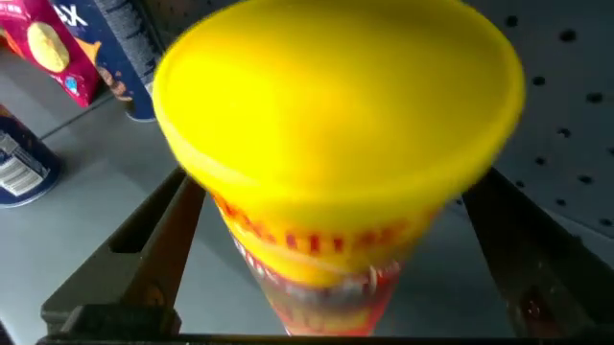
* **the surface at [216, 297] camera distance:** 24.3 centimetres.
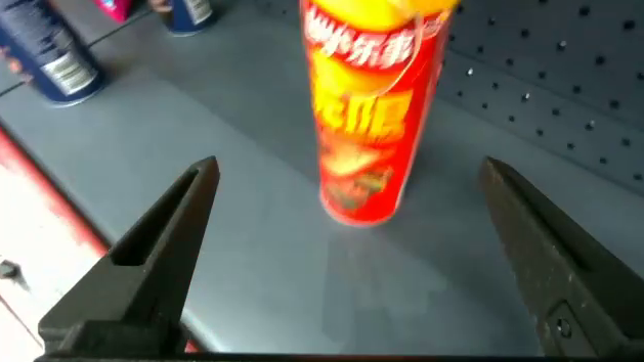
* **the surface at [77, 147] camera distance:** 30.9 centimetres.
